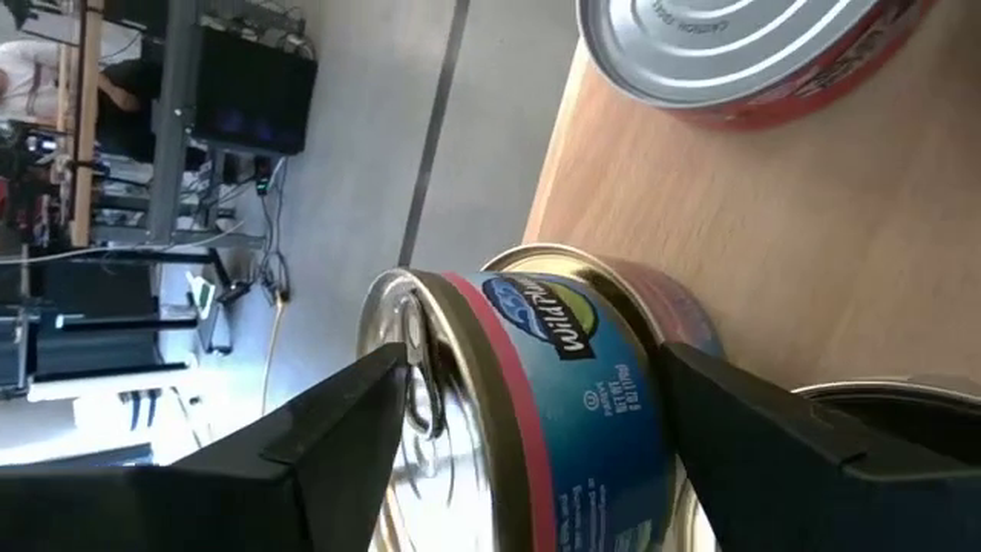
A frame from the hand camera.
my fingertips and the blue-and-red tin @ (535,382), less than 3 centimetres apart? Write 1 for yes and 0 for no.
1
